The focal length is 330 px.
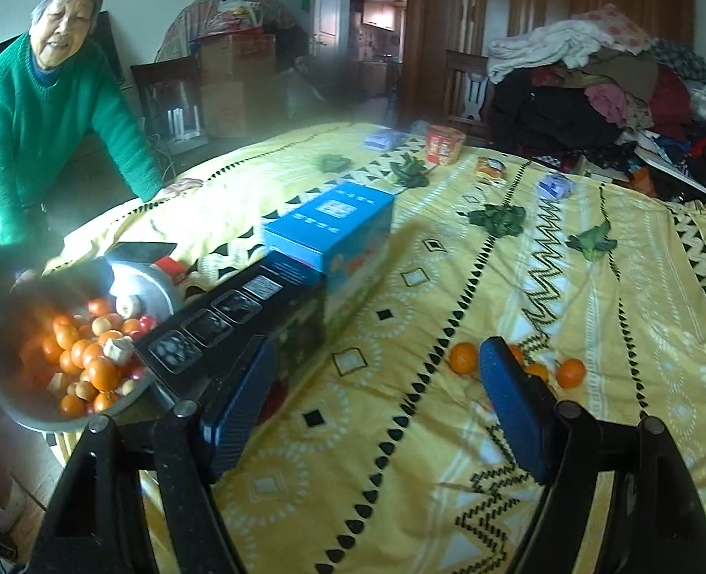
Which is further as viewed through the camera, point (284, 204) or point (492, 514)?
point (284, 204)

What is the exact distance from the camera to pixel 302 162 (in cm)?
84.6

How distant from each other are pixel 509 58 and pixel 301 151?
3.460 ft

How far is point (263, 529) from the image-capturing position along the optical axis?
0.22 m

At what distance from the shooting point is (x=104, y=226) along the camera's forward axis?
54.1 centimetres

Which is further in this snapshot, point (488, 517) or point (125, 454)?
point (488, 517)

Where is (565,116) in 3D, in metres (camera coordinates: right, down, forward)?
(0.911, -0.723, 1.036)

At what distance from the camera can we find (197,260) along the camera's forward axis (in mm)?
495

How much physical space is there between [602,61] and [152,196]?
1.80 metres

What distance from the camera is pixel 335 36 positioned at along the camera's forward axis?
1852mm

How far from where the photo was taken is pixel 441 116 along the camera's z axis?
5.555 ft

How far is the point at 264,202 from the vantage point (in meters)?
0.66

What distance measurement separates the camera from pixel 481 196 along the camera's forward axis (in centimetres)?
75.7

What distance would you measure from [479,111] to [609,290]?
57.93 inches

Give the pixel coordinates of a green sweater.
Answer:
(43, 121)

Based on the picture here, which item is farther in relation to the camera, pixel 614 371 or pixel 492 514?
pixel 614 371

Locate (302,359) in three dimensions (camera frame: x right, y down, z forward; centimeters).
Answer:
(-5.2, 7.4, 32.6)

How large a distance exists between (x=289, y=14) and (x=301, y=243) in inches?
88.30

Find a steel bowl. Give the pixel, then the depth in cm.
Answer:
(154, 291), 36.0 cm
